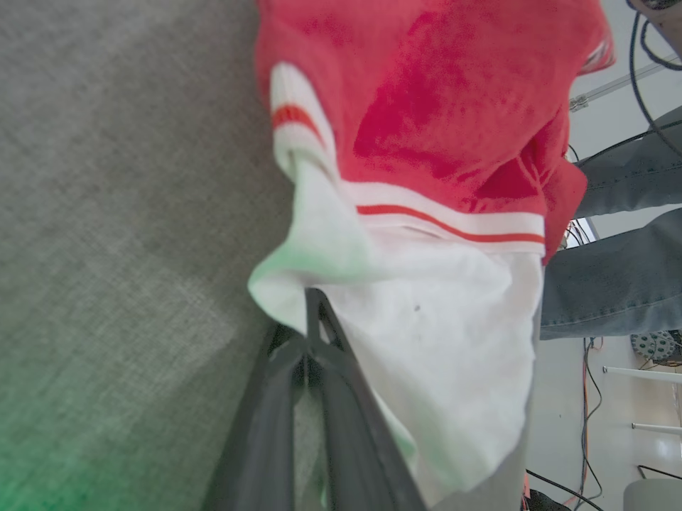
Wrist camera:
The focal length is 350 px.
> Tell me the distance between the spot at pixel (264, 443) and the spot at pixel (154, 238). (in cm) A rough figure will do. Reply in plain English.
The distance is about 5 centimetres.
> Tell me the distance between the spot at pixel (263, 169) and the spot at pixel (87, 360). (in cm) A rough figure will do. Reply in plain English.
The distance is about 6 centimetres.
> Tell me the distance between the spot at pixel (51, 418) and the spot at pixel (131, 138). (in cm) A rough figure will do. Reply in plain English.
The distance is about 5 centimetres.
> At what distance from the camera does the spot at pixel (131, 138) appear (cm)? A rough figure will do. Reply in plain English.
The spot at pixel (131, 138) sits about 7 centimetres away.
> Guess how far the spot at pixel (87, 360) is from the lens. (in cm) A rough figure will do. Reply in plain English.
It's 6 centimetres away.
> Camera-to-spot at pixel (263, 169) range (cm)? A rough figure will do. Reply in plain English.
It's 9 centimetres away.
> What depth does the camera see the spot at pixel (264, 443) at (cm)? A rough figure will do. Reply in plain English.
Its depth is about 6 centimetres.
